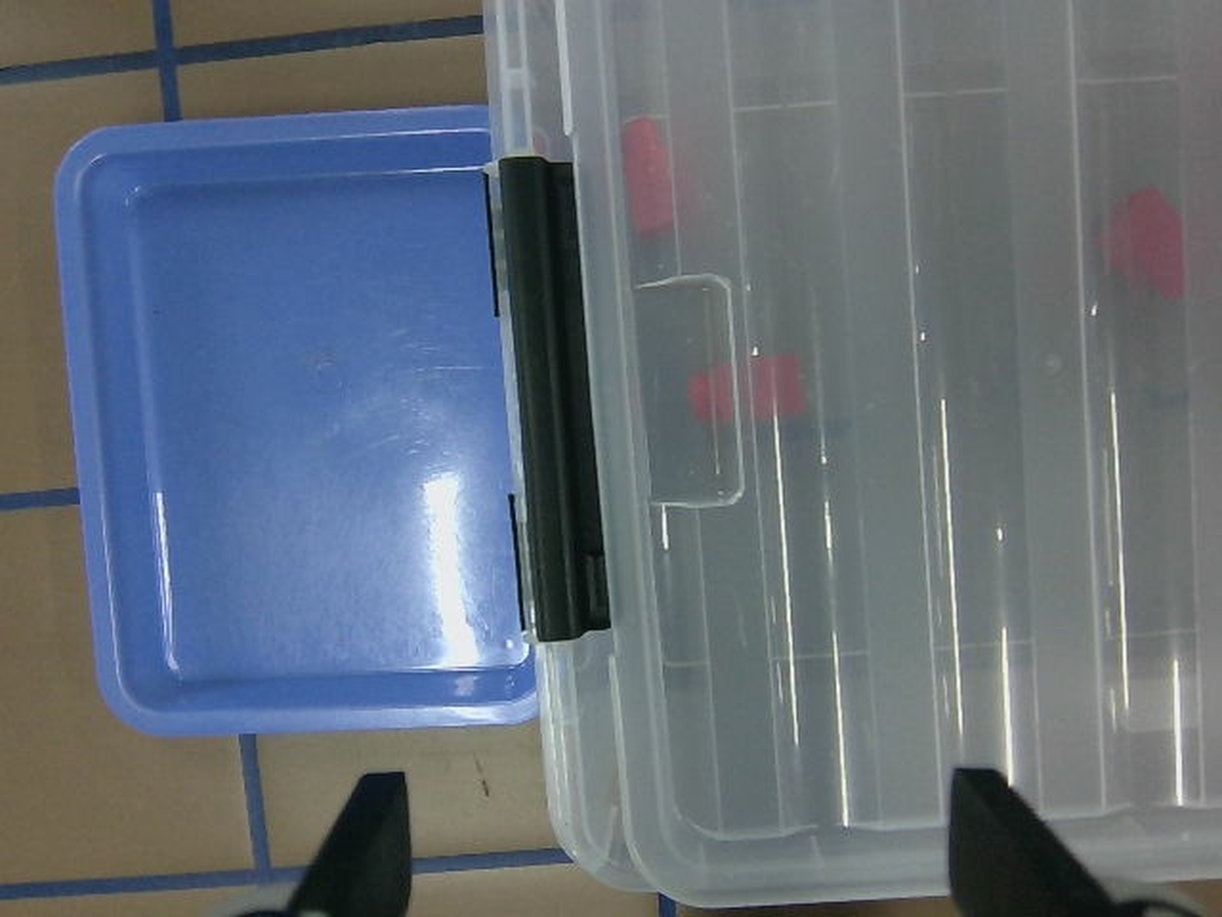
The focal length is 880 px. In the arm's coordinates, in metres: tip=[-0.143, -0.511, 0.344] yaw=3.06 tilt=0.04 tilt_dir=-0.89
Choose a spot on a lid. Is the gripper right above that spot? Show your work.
Lid: pixel (287, 339)
Going straight down, the gripper lands at: (656, 518)
Gap right in the picture ≈ -0.209 m
Gap up in the picture ≈ 0.102 m
Picture right, in the arm's axes = (cos(yaw), sin(yaw)) = (cos(3.06), sin(3.06)) = (-0.997, 0.082)
Picture up, in the arm's axes = (-sin(yaw), cos(yaw)) = (-0.082, -0.997)
Move = gap right × picture right + gap up × picture up = -0.209 × (-0.997, 0.082) + 0.102 × (-0.082, -0.997) = (0.200, -0.119) m
New position = tip + move = (-0.143, -0.511) + (0.200, -0.119) = (0.057, -0.630) m
Distance to move = √(0.200² + (-0.119)²) = 0.233 m
Lined up (within 0.02 m)? 0.233 ≥ 0.02, so no
